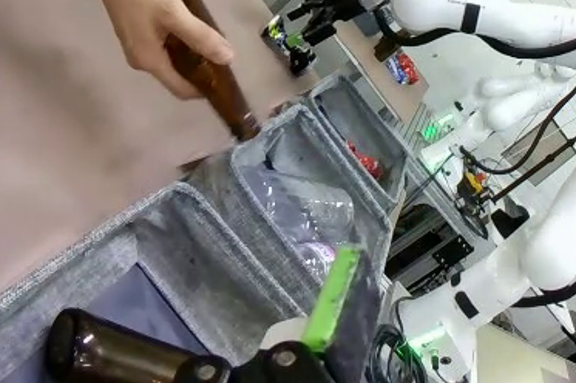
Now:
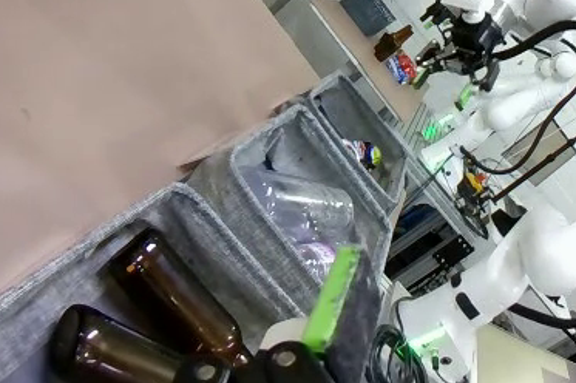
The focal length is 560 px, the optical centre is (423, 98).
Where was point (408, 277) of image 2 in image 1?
[408, 277]
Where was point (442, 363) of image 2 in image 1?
[442, 363]
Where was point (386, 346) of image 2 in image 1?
[386, 346]
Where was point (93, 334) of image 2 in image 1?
[89, 338]
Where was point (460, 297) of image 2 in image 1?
[460, 296]
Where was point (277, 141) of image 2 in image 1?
[277, 141]
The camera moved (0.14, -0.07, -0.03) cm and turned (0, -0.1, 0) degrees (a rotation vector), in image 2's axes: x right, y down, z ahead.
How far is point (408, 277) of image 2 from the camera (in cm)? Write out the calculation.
Match in image 1: (408, 277)
Lens distortion: too large to triangulate
Depth by eye ≈ 234.0 cm
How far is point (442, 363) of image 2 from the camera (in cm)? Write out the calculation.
Match in image 1: (442, 363)
Lens distortion: too large to triangulate
Depth by eye ≈ 103.1 cm
